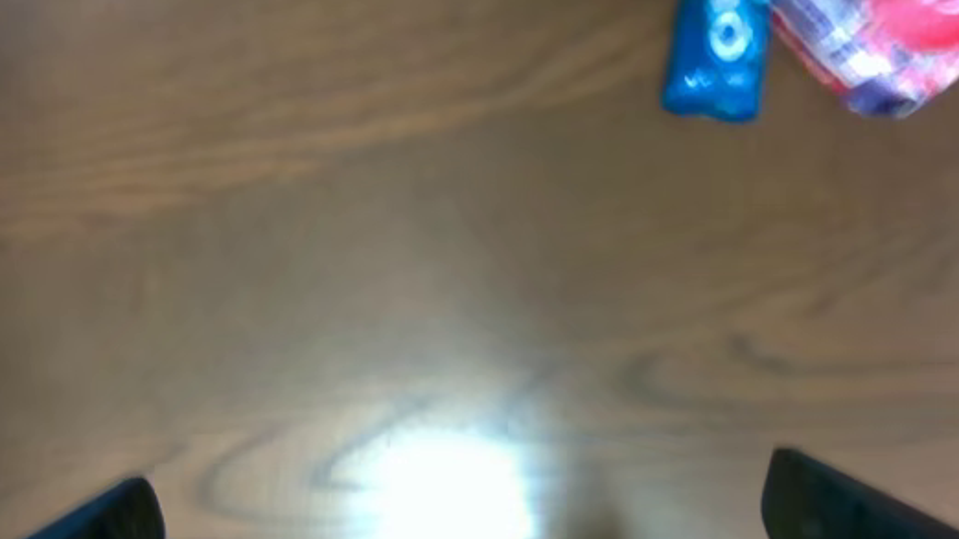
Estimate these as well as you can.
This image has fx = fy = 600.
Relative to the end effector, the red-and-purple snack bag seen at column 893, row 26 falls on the right.
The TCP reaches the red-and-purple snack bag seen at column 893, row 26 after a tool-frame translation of 246 mm right, 69 mm up and 287 mm forward.
